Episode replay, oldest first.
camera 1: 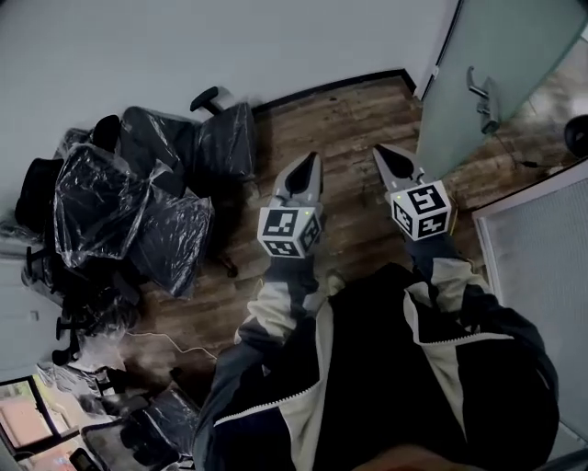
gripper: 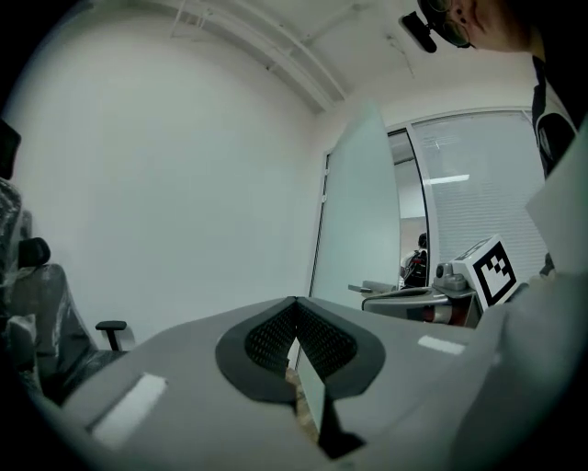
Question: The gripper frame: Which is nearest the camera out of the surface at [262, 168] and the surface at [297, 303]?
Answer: the surface at [297, 303]

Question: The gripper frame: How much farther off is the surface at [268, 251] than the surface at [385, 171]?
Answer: around 24.7 inches

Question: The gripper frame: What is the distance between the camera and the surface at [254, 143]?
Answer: around 43.0 inches

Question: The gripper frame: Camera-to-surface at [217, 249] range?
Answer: around 34.5 inches

